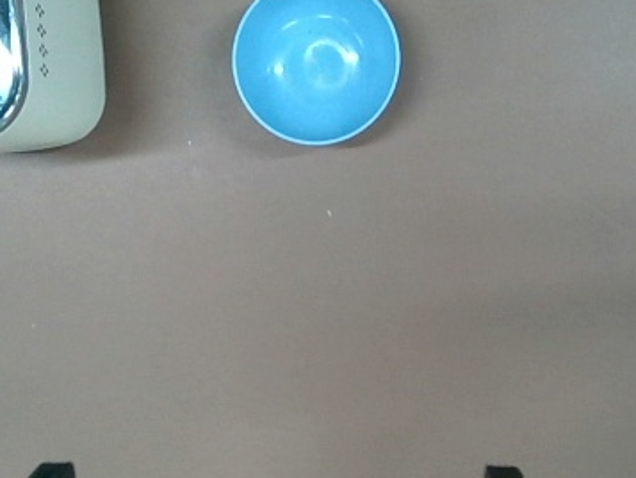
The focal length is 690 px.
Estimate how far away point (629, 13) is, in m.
0.586
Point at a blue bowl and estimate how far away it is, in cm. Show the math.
Position in the image: (314, 41)
Endpoints: (232, 59), (399, 59)
Size in the image = 399 - 232 = 167 px
Physical size ≈ 13.7 cm
Depth = focal length × physical size / size in the image = 690 × 13.7 / 167 = 56.6 cm
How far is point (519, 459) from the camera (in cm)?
64.4
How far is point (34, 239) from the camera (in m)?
0.629
